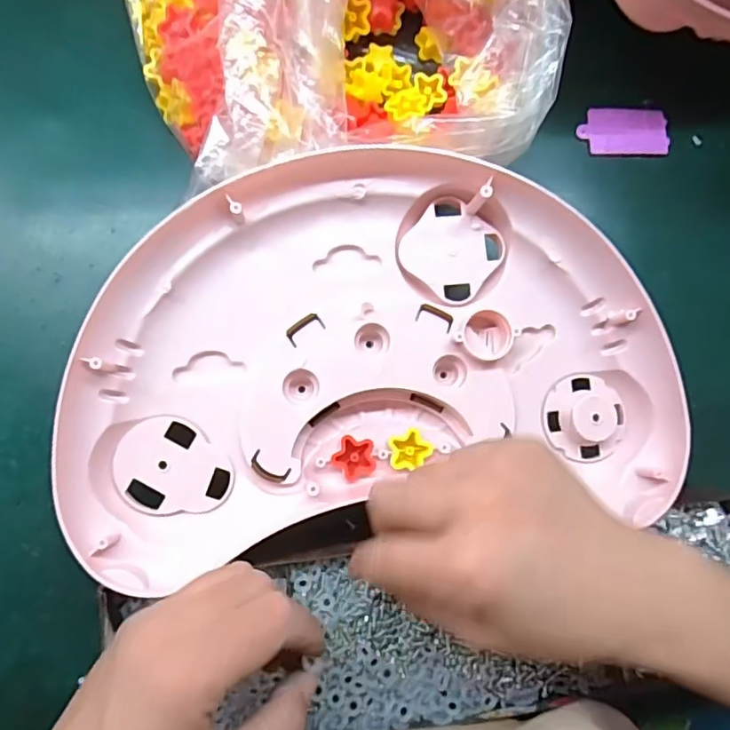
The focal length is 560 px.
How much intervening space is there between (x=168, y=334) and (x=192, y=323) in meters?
0.015

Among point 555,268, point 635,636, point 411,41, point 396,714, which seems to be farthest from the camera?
point 411,41

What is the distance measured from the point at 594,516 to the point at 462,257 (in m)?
0.177

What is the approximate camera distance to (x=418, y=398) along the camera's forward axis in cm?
35.3

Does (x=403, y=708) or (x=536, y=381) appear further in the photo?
(x=536, y=381)

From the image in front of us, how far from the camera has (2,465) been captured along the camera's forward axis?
1.107ft

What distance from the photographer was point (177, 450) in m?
0.318

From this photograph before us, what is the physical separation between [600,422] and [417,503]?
0.155 metres

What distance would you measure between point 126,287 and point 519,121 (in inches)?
9.94

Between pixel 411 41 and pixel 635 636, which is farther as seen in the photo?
pixel 411 41

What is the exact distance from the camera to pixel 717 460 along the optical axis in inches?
20.47

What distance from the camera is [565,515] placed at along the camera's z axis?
23.0cm

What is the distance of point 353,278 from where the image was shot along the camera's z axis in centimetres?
34.0

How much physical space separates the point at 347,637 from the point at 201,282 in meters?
0.219

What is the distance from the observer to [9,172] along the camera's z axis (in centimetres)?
36.3

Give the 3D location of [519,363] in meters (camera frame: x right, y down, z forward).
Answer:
(0.097, -0.001, 0.350)

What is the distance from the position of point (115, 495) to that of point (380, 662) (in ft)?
0.570

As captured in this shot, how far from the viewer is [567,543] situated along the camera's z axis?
225mm

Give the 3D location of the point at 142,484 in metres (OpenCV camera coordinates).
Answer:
(-0.124, 0.067, 0.312)

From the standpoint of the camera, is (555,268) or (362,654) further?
(555,268)

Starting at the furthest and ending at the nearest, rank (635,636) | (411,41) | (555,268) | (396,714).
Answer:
(411,41), (555,268), (396,714), (635,636)

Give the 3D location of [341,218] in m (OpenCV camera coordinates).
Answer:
(-0.014, -0.088, 0.336)

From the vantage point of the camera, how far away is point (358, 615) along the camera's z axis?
31.7cm
